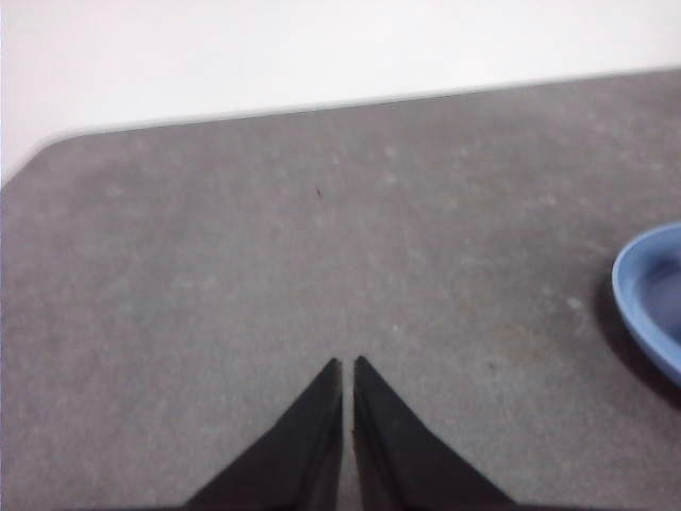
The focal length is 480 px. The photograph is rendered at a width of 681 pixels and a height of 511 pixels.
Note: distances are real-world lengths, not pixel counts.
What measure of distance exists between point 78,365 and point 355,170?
326 mm

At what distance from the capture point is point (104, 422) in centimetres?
26.4

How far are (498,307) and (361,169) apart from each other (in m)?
0.253

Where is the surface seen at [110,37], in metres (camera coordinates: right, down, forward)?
(-0.305, -0.279, 0.620)

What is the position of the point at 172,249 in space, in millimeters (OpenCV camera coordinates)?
(-149, -6, 410)

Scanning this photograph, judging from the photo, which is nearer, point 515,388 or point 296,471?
point 296,471

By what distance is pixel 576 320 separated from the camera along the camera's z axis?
1.009 ft

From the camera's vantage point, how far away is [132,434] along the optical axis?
0.841ft

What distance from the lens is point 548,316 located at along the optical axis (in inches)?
12.32

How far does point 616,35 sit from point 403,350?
0.704 meters

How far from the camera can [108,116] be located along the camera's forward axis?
2.198 feet

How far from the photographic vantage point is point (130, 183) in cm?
53.1

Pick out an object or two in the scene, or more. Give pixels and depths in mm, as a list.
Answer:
- blue plate (651, 299): 315 mm

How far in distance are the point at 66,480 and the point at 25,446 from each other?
39 millimetres

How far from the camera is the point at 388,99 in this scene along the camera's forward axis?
0.729m

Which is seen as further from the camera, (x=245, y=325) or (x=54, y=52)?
(x=54, y=52)

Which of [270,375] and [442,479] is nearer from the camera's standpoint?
[442,479]

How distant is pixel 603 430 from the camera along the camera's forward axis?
0.241 m
